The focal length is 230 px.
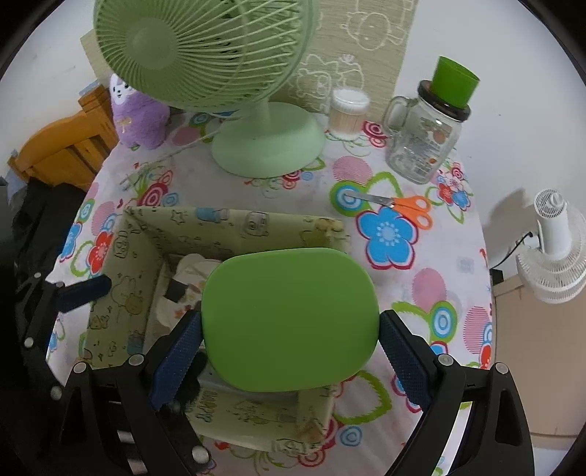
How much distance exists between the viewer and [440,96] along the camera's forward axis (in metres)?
0.17

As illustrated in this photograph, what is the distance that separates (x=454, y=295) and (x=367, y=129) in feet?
0.97

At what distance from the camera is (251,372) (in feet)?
0.32

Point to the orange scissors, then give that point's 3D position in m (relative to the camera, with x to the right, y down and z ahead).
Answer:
(399,205), at (0.144, -0.060, 0.271)

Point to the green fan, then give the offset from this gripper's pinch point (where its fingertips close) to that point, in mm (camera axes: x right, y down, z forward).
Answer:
(234,73), offset (-42, -164, -7)

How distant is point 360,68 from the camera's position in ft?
0.84

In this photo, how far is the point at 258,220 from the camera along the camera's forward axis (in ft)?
0.50

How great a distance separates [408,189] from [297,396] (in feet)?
0.96

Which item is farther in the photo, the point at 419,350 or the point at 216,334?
the point at 216,334

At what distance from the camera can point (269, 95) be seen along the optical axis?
6.38 inches

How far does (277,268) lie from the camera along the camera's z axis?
110mm

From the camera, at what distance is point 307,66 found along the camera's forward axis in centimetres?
27.0

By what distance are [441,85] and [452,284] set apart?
0.783 ft

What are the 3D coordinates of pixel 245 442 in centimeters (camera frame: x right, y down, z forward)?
(-2.7, 11.4, 9.6)

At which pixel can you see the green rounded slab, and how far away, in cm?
(289,319), 10.4 cm

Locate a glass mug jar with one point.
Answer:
(421, 147)

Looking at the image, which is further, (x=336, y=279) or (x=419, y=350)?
(x=336, y=279)

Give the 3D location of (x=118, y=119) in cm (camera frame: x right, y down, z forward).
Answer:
(-30.2, -22.9, 25.7)

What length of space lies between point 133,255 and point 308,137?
269mm

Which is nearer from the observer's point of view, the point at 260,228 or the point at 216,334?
the point at 216,334

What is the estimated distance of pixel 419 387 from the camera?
0.200 feet

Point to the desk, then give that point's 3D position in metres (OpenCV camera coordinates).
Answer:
(421, 278), at (0.154, 0.033, 0.233)
